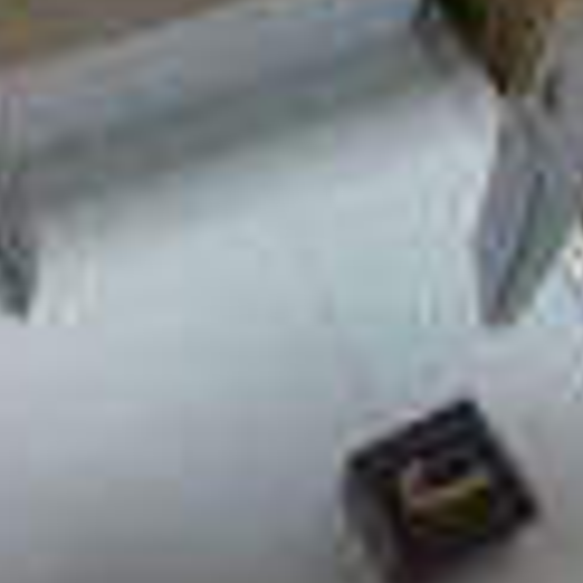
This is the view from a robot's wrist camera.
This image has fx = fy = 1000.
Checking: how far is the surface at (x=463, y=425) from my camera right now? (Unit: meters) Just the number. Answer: 0.255
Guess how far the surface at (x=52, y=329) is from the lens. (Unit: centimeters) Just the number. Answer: 30.4
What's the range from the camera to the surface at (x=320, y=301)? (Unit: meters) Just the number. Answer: 0.309
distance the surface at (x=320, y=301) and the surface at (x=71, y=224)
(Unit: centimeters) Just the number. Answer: 8.3
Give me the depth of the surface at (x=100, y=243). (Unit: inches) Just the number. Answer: 12.5
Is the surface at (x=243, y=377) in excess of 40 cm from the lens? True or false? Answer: False
